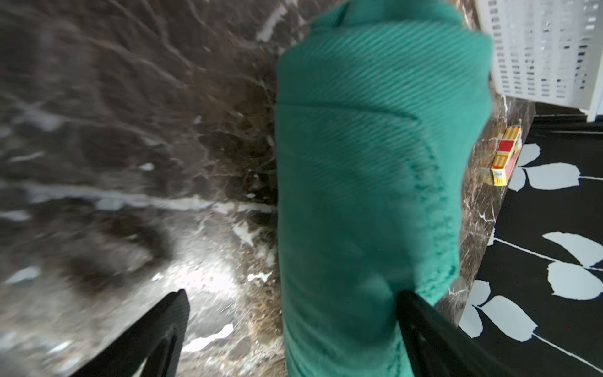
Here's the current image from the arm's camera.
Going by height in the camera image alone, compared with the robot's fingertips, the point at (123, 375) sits lower.
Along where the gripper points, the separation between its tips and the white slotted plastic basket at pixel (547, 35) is 0.183 m.
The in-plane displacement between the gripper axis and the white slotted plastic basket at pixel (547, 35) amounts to 0.245 m to the right and 0.116 m up.
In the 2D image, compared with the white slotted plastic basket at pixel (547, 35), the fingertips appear lower.
